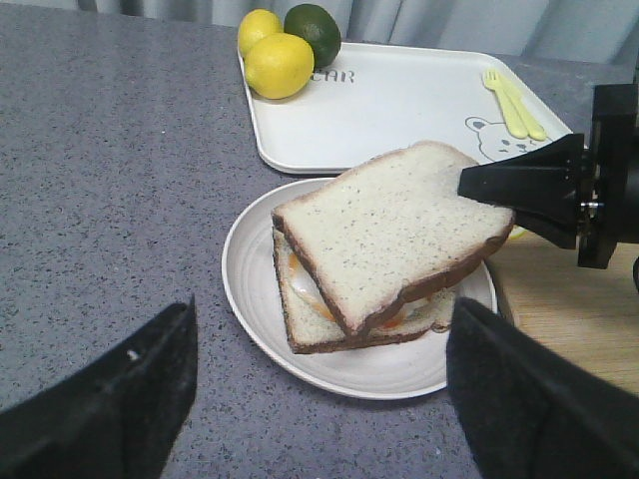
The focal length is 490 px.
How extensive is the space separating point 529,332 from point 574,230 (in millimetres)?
92

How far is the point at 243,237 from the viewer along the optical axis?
0.36 metres

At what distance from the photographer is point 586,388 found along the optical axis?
71mm

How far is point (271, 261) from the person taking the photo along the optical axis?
36.4 cm

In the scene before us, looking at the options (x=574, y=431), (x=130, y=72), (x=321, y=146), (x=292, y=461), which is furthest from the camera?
(x=130, y=72)

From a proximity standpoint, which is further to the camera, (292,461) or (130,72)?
(130,72)

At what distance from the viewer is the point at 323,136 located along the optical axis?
50.8 centimetres

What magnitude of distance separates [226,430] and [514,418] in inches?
8.92

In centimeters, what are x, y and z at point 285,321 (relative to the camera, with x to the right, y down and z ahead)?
(-2.3, 7.0, 32.6)

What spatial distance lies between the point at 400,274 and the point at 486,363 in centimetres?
19.5

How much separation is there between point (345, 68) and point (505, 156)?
0.23 meters

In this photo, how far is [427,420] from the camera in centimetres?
29.9

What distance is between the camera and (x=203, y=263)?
35.7 cm

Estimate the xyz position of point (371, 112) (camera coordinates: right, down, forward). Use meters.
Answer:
(0.059, -0.120, 0.561)

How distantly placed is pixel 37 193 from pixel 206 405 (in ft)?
0.73

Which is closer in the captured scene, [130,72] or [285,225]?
[285,225]

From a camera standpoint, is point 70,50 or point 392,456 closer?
point 392,456

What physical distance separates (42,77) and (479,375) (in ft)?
1.76

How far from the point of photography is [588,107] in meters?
0.68

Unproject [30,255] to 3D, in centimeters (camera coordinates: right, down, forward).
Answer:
(-19.7, 2.6, 33.6)

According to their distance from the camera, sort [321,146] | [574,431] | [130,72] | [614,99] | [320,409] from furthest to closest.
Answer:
[130,72], [321,146], [320,409], [614,99], [574,431]

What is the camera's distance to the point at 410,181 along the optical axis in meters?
0.33

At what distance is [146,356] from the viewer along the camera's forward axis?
8.0cm
